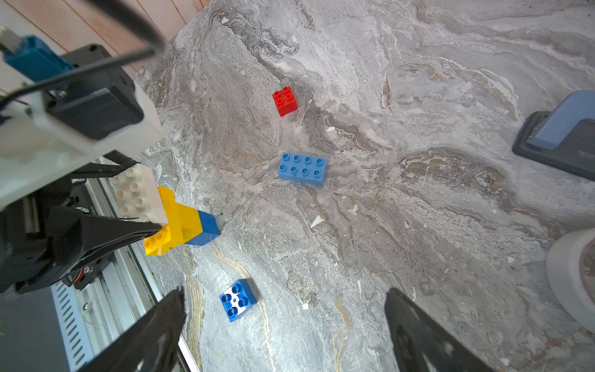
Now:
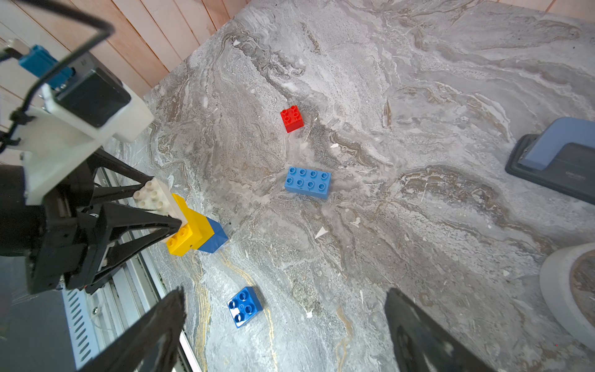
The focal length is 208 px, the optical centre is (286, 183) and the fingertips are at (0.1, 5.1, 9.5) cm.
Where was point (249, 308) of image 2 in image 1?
[242, 301]
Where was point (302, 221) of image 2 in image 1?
[297, 210]
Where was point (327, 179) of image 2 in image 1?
[323, 165]
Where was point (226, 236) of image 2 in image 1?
[218, 227]
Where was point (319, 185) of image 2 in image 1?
[314, 171]
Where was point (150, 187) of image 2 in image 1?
[132, 176]
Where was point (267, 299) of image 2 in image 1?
[261, 291]
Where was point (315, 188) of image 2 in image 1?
[310, 175]
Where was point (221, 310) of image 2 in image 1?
[214, 303]
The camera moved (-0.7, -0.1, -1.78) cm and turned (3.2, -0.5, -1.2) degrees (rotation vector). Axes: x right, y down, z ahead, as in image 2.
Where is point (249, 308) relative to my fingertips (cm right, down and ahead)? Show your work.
Same point in image 1: (242, 301)
Lens distortion: small
With the camera's turn undone = (242, 301) rotated by (-3.2, 0.5, 1.2) degrees = (240, 316)
Shift in x = 240 − 249 = -9 px, too small to triangulate
Estimated depth ≈ 26.3 cm
Right of the camera ≈ -4.6 cm
Down from the camera ≈ 14.7 cm
From the fingertips = (right, down, depth) − fingertips = (-4.6, 14.7, 26.3) − (0.1, 5.1, 9.5) = (-4.7, 9.6, 16.8) cm
Would closing now pinch that exact spot? no
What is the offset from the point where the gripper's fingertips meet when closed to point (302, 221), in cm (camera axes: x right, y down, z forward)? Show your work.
Same point in image 1: (297, 210)
Lens distortion: small
With the camera's turn undone = (297, 210) rotated by (-3.2, 0.5, 1.2) degrees = (298, 222)
Shift in x = 298 − 302 = -4 px, too small to triangulate
Estimated depth ≈ 30.7 cm
Right of the camera ≈ 2.4 cm
Down from the camera ≈ 5.3 cm
From the fingertips = (right, down, depth) − fingertips = (2.4, 5.3, 30.7) − (0.1, 5.1, 9.5) = (2.3, 0.2, 21.2) cm
Would closing now pinch that exact spot? no
